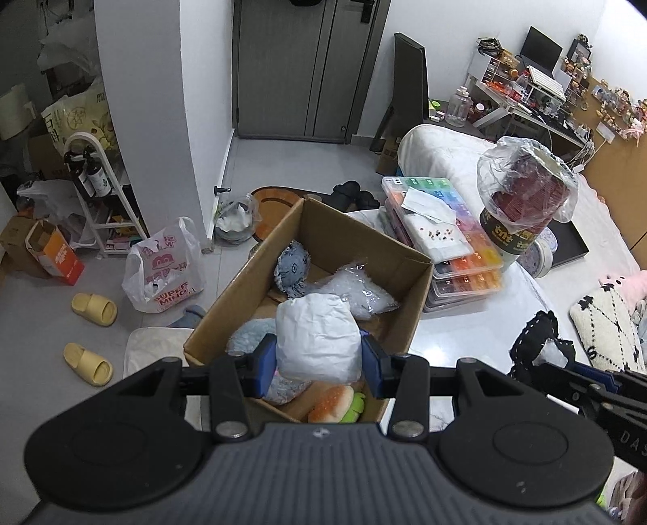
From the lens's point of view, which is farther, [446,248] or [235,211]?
[235,211]

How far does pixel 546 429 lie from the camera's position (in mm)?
48

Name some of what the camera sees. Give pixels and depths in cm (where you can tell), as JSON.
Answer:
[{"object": "open cardboard box", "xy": [421, 283], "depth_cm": 29.4}, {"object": "shopping bag", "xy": [164, 267], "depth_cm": 96.3}, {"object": "blue-grey plush", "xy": [292, 267], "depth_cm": 32.5}, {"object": "clear plastic bag", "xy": [356, 289]}, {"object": "white soft packet", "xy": [318, 337], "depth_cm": 13.5}, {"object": "burger toy", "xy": [336, 408], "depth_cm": 23.1}]

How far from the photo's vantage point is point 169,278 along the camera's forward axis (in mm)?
921

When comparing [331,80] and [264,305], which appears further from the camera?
[331,80]

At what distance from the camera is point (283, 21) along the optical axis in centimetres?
116.2

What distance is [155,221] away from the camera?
1031 millimetres

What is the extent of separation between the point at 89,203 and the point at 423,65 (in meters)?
1.52

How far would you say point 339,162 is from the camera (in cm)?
172.8

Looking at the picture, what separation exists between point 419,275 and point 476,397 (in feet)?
0.82

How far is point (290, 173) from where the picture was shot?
1600 millimetres

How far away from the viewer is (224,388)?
0.252 ft

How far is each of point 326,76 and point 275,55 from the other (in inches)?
12.63

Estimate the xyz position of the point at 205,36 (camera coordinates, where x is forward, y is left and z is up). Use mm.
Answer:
(731, 385, 789)

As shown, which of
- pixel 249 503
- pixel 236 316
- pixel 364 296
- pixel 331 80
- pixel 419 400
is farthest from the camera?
pixel 331 80

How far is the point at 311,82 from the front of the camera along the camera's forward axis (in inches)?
59.21

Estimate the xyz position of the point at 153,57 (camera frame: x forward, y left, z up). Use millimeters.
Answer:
(541, 430, 549)

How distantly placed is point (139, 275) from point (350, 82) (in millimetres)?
1513
